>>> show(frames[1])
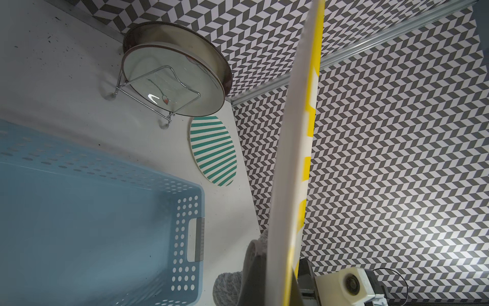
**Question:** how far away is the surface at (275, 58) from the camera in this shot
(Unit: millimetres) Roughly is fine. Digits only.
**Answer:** 632

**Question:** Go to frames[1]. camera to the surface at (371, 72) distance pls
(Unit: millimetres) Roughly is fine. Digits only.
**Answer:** 660

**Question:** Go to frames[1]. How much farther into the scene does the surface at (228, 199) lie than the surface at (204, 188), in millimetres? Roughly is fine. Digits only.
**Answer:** 121

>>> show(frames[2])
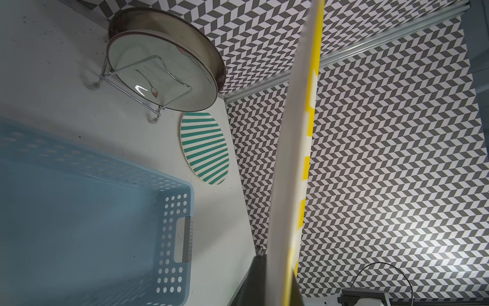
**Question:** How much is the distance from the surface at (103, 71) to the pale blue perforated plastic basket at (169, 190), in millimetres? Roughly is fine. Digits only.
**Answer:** 261

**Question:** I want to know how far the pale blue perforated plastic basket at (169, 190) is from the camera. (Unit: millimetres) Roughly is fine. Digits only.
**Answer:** 396

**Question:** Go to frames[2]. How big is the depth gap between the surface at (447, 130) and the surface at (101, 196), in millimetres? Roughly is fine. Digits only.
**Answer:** 297

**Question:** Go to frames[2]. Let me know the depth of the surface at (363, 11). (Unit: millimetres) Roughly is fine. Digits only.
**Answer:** 526

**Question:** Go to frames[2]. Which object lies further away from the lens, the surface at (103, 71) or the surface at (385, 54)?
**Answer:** surface at (385, 54)

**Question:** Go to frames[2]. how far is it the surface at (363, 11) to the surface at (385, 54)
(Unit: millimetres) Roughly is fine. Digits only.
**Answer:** 204

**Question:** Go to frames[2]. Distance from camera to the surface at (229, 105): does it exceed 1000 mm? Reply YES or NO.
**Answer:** NO

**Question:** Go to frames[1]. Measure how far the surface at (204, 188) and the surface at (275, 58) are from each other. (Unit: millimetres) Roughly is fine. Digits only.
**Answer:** 506

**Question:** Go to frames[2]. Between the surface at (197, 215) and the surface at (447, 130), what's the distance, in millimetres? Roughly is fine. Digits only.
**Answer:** 891

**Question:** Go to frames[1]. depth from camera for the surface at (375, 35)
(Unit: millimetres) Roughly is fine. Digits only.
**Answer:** 635

